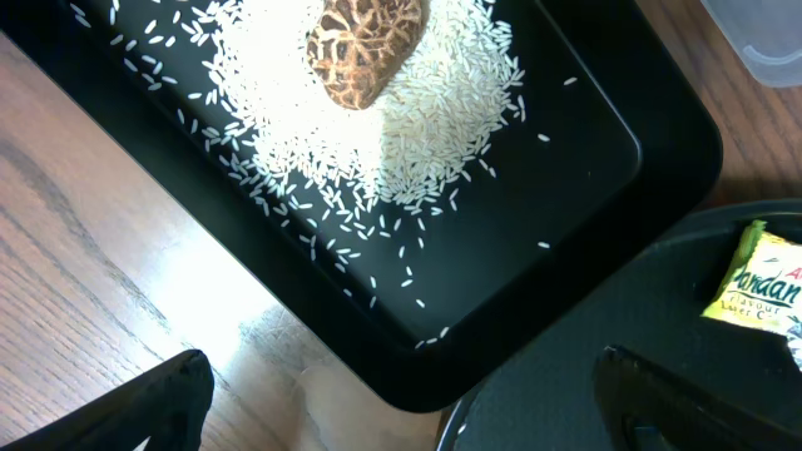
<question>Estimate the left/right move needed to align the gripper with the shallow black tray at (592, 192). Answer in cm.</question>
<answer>10 cm right</answer>
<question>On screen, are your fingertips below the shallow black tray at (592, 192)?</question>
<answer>yes</answer>
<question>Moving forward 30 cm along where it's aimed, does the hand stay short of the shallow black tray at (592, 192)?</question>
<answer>no</answer>
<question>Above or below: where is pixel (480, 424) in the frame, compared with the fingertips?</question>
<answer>below</answer>
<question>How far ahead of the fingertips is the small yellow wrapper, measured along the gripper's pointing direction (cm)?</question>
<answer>about 11 cm</answer>
